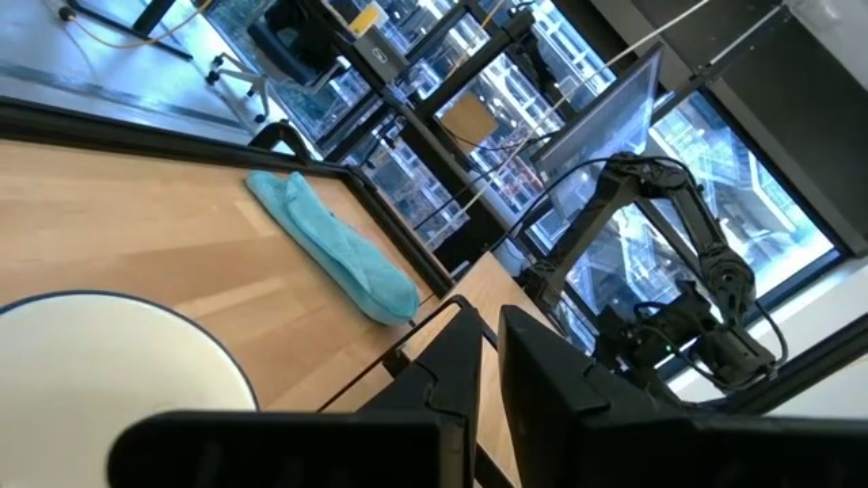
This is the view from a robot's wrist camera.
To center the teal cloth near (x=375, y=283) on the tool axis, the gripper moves 3.4 inches left and 6.3 inches down.
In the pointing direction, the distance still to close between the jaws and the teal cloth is 14.8 inches.
